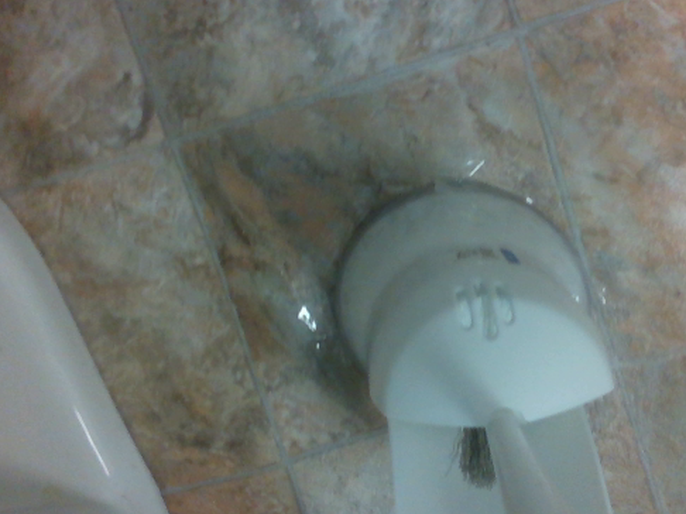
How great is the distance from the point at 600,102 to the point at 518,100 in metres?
0.042

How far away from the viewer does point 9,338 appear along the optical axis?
1.553 feet

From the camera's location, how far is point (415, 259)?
38.9 centimetres

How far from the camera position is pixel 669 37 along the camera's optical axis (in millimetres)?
435

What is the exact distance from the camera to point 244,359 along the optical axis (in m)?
0.487

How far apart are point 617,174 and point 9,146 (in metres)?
0.326

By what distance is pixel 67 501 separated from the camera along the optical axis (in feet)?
1.586

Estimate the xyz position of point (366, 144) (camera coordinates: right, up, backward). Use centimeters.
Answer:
(1.2, 6.0, -45.8)

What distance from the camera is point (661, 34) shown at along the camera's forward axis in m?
0.435

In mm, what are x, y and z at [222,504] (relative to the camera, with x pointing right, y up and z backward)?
(-70, -144, -506)

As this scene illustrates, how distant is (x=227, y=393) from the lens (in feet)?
1.613

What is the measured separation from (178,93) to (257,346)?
0.145m

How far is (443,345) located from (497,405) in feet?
0.097

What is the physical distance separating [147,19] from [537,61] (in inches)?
8.00

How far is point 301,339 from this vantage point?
19.00 inches

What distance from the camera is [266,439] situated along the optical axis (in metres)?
0.495

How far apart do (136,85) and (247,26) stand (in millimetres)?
67

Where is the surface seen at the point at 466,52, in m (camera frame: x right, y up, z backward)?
(0.064, 0.106, -0.444)
